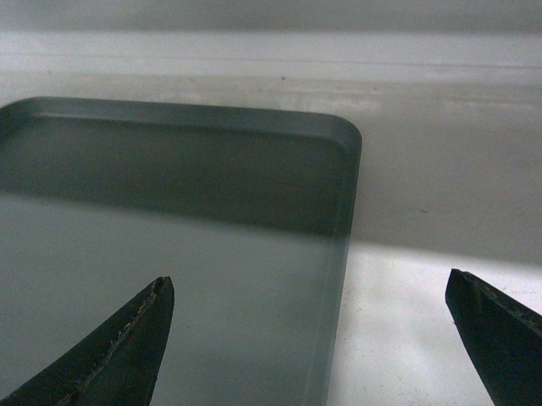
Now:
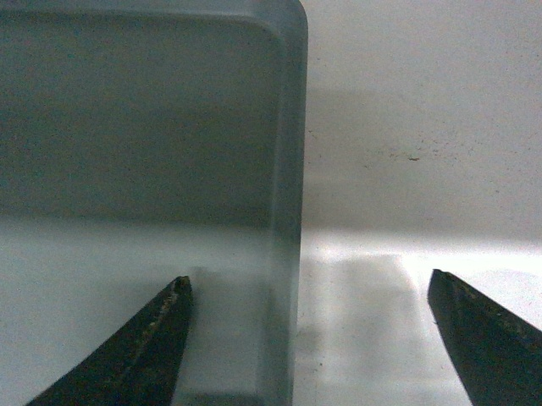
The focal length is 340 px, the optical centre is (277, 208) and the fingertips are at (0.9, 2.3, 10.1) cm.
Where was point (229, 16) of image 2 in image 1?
[315, 135]
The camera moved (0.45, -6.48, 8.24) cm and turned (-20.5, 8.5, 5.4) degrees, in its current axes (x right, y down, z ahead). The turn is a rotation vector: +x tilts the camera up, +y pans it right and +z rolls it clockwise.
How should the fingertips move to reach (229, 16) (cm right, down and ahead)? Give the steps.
Same point in image 1: (315, 135)
Lens distortion: small
Without the rotation = (315, 135) rotated by (20.5, -8.5, -5.4) degrees = (251, -10)
Disparity in y = -10 − 16 = -26 px
Pixels from centre = -10 − 208 = -218 px
Depth = (focal length × move down − pixels from centre × move ahead) / disparity = (340 × (-6.48) − (-218) × 8.24) / (-26) = (-2203.2 − (-1796.32)) / (-26) = -406.88 / (-26) = 15.6 cm
Right of the camera = (x − centre x) × depth / focal length = (229 − 277) × 15.6 / 340 = -2.2 cm
Down from the camera = (y − centre y) × depth / focal length = (16 − 208) × 15.6 / 340 = -8.8 cm
From the fingertips = (right, down, depth) − fingertips = (-2.2, -8.8, 15.6) − (0.9, 2.3, 10.1) = (-3.1, -11.1, 5.5) cm
If I closed now, would that point be between the fingertips? no
